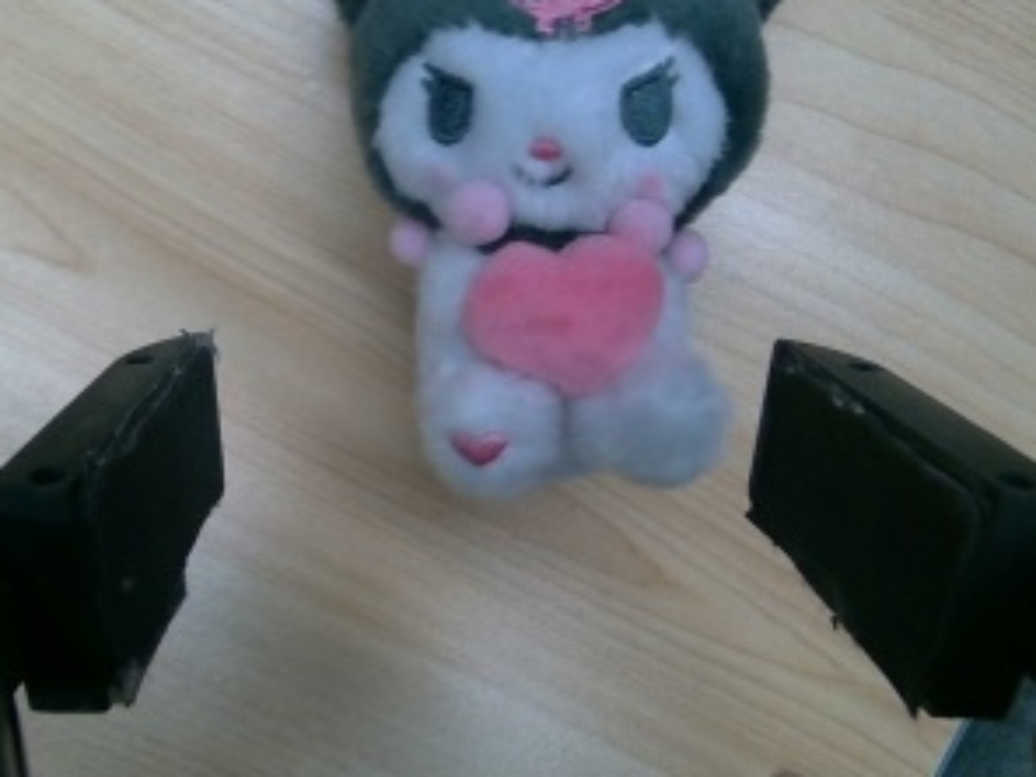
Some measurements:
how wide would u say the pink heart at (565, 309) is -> 3 cm, roughly.
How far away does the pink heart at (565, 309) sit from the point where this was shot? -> It's about 11 cm away.
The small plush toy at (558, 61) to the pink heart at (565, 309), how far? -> Around 4 cm.
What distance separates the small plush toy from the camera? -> It's about 12 cm away.
